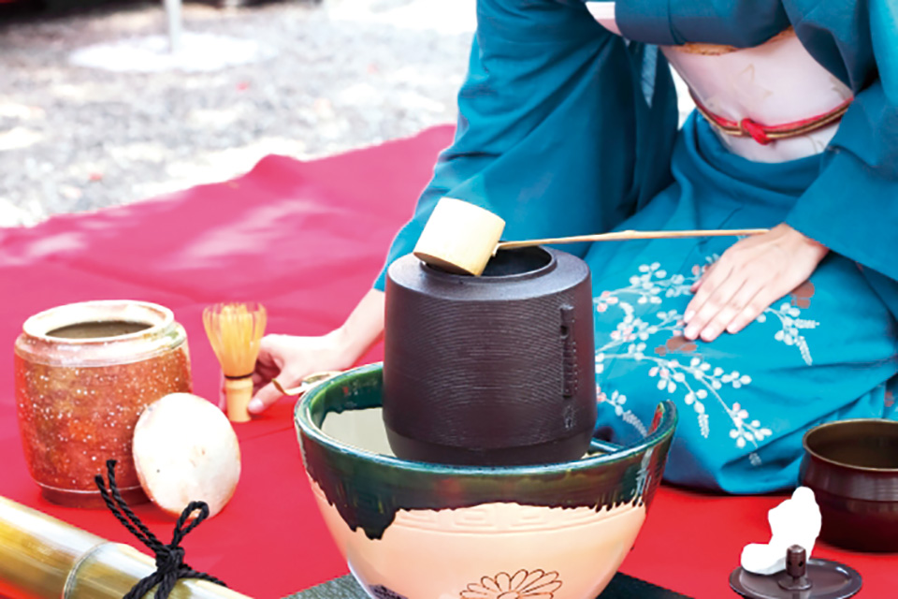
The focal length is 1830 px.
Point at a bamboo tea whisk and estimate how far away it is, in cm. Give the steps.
Pixel: (236, 350)
Edges: (234, 303), (239, 421)
Size in the image = sqrt((239 - 234)^2 + (421 - 303)^2) = 118 px
Real size: about 12.7 cm
Distance = focal length * real size / size in the image = 1830 * 12.7 / 118 = 197.0 cm
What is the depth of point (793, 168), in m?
1.90
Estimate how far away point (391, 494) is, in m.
1.35
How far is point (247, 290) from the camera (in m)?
2.56
